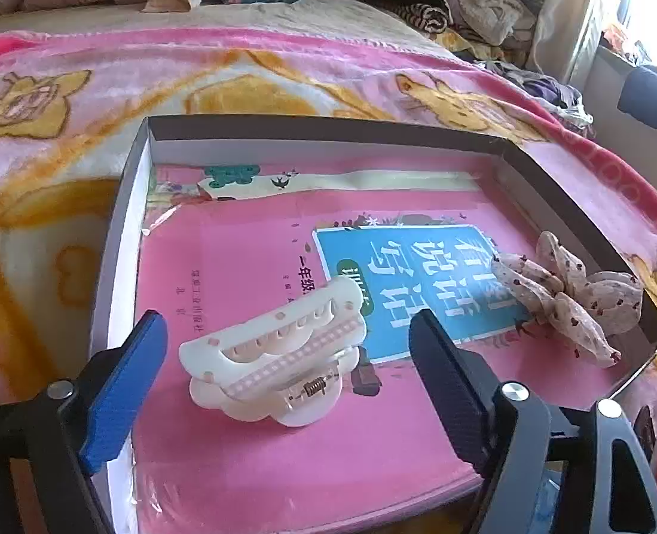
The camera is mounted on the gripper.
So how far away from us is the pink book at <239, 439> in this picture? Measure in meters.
It's 0.125 m away.
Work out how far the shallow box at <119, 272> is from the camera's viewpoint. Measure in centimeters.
Roughly 13.4 cm from the viewpoint.
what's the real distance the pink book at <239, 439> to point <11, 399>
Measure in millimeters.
It comes to 97 mm.
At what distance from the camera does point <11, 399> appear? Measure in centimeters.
10.2 cm.
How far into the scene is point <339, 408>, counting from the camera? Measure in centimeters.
The camera is 14.3 cm from point <339, 408>.
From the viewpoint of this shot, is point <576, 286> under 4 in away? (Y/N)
N
